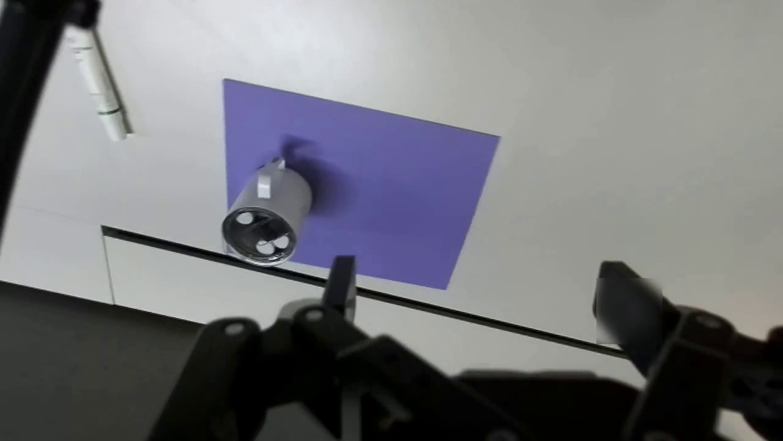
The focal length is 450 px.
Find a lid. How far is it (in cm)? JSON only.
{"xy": [260, 235], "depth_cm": 51.9}
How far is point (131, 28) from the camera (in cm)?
47.8
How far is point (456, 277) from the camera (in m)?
0.669
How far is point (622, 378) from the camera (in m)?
0.788
